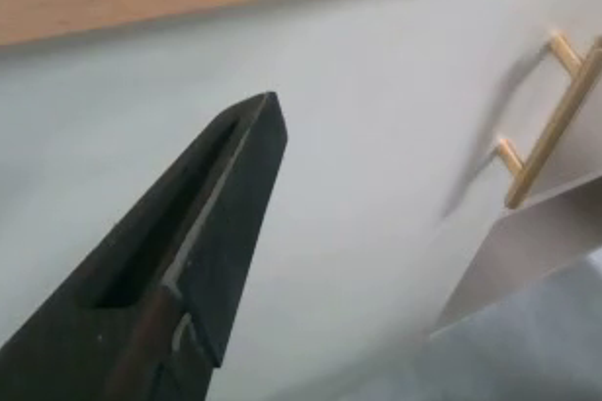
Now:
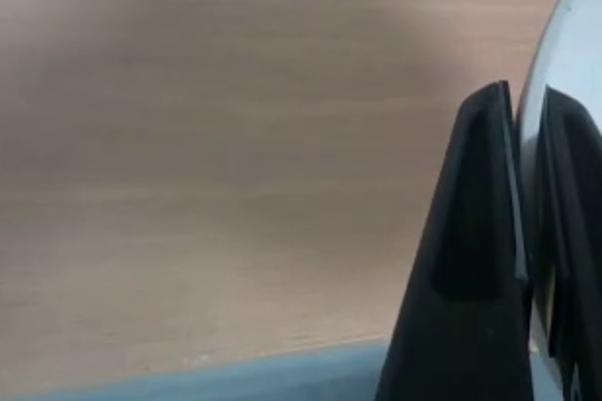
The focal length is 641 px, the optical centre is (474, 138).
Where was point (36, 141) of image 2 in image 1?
out of view
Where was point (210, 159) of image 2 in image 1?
out of view
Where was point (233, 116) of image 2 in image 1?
out of view
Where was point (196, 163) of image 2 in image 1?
out of view
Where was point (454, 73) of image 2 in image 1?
out of view
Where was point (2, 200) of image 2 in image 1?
out of view
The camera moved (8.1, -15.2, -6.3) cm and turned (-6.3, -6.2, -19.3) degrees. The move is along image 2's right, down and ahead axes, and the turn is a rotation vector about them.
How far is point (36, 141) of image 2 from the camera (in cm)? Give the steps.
Match in image 1: out of view, so can't triangulate
Estimated depth ≈ 20.3 cm
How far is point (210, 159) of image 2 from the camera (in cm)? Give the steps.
Match in image 1: out of view, so can't triangulate
Estimated depth ≈ 22.1 cm
